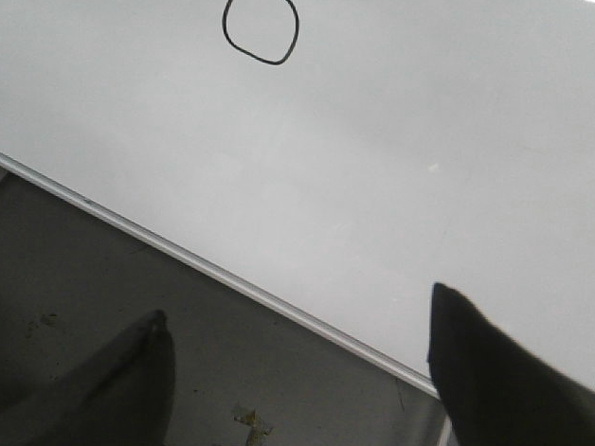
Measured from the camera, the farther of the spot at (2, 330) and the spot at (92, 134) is the spot at (2, 330).
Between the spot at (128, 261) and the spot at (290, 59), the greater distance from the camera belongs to the spot at (128, 261).
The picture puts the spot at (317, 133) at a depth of 375 millimetres.
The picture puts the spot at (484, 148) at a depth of 332 millimetres.
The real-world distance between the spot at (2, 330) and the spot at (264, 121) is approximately 896 millimetres.
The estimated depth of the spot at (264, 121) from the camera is 389 millimetres.
